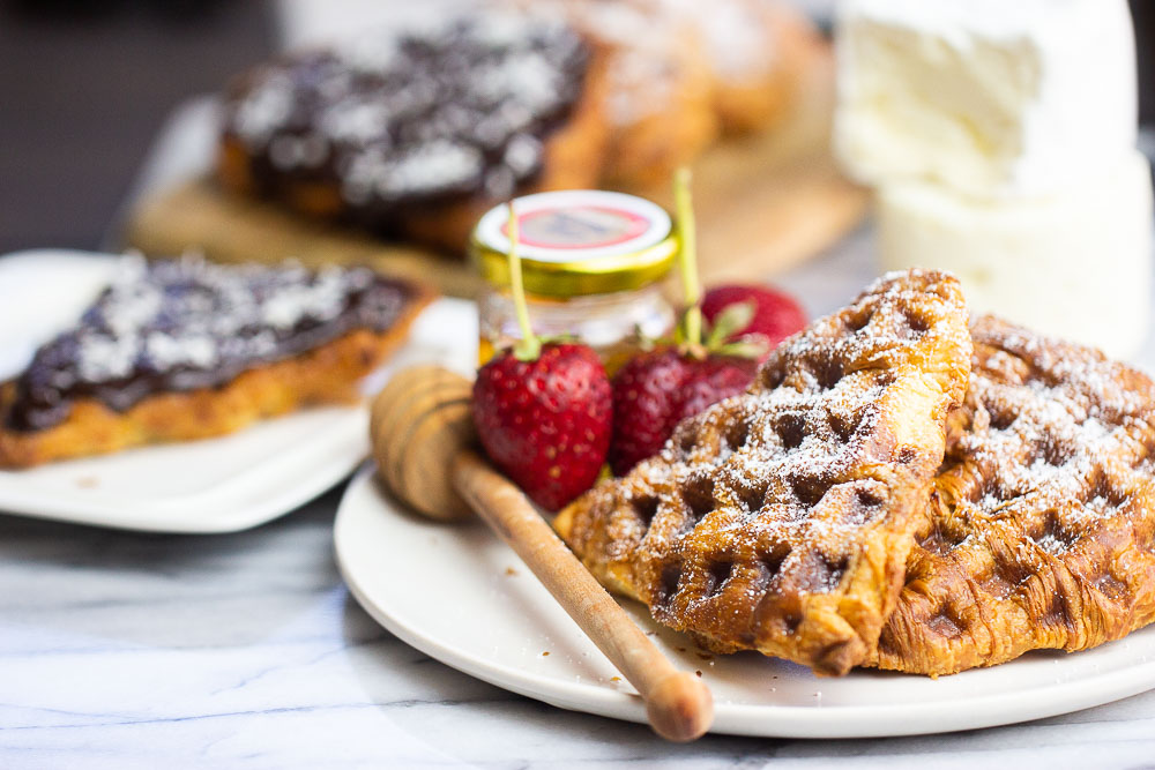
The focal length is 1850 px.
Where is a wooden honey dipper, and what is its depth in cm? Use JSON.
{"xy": [470, 484], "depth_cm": 43.7}
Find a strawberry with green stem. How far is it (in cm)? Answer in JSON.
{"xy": [543, 409], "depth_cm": 42.8}
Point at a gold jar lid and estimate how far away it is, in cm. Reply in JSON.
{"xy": [579, 243], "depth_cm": 46.7}
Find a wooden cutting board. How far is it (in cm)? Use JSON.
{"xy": [731, 208], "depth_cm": 70.3}
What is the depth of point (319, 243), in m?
0.689
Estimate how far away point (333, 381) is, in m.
0.529
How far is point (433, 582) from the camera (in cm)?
42.2
